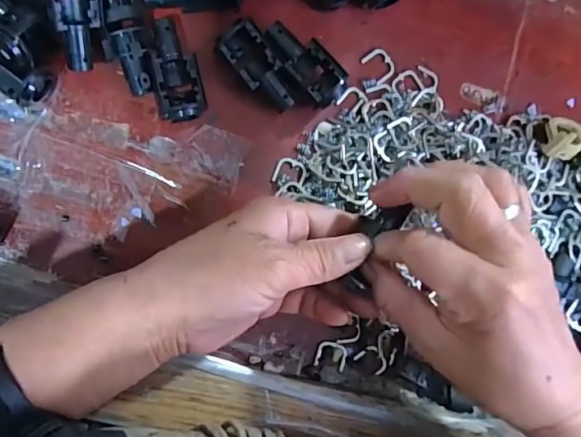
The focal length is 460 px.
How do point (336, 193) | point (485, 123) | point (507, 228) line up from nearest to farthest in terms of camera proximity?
point (507, 228) < point (336, 193) < point (485, 123)

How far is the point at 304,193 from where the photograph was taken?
272 millimetres

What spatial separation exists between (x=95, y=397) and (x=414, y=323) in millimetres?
146

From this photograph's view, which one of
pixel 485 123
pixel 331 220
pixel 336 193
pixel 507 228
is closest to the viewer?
pixel 507 228

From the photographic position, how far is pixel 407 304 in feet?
0.718

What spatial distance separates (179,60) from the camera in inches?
9.55

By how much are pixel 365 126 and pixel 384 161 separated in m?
0.024

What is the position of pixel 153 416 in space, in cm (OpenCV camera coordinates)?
(-7.4, 10.6, 24.3)

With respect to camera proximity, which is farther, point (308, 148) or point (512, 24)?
point (512, 24)

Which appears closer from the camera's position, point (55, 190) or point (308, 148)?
point (55, 190)

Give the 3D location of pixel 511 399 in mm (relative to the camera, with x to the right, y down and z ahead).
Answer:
(89, 74, 200)

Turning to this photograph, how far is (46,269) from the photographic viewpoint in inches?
9.50

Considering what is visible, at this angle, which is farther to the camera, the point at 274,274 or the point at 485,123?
the point at 485,123

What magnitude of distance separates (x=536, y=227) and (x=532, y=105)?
7.8cm

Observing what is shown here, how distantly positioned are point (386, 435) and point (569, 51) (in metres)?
0.271

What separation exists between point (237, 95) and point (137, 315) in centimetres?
14.4

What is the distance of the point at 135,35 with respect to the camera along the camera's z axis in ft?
0.762

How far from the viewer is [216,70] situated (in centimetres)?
26.4

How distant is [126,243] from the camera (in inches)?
9.82

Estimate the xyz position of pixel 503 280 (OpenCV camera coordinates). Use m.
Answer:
(0.079, 0.023, 0.181)

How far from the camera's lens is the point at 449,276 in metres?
0.191

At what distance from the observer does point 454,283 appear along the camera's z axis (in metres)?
0.190

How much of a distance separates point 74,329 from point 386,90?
218 mm
